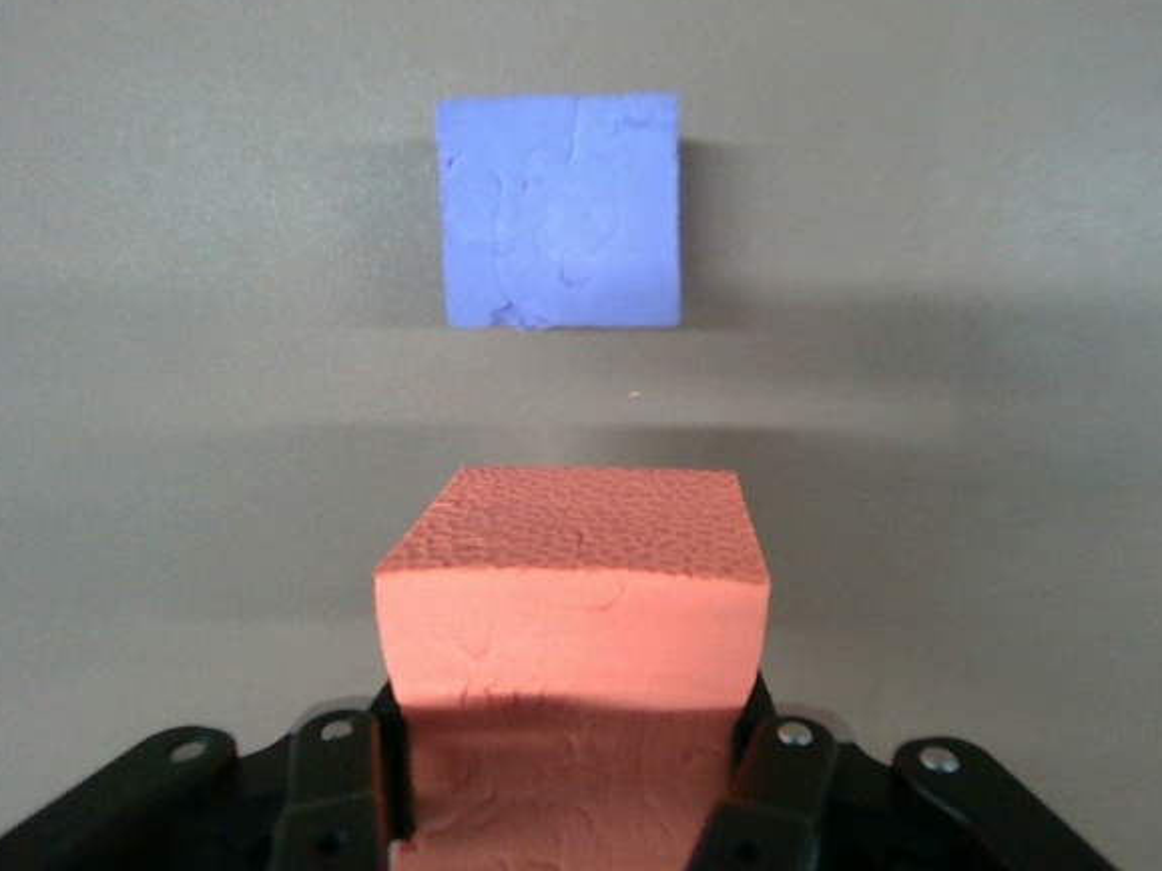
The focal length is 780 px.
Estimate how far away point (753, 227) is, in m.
0.256
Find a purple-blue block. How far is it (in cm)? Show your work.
Location: (558, 183)
Opposite edges: (443, 212), (678, 209)
Size in pixels = √((678 - 443)² + (212 - 209)²) = 235 px
Real size ≈ 6.0 cm
Depth = focal length · real size / size in pixels = 780 · 6.0 / 235 = 19.9 cm
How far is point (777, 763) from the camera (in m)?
0.108
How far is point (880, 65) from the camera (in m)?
0.247
